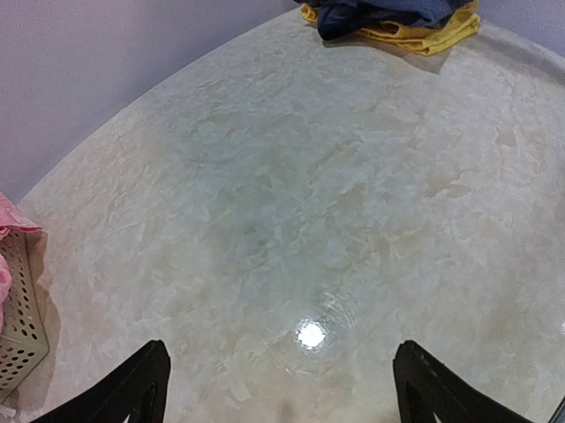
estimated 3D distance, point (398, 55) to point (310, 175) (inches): 10.5
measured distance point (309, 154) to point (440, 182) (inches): 5.5
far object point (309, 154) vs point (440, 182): point (309, 154)
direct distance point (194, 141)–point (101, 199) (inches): 6.0
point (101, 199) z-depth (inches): 14.2
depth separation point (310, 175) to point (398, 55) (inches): 3.6
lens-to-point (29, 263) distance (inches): 13.1
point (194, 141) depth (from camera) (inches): 14.8
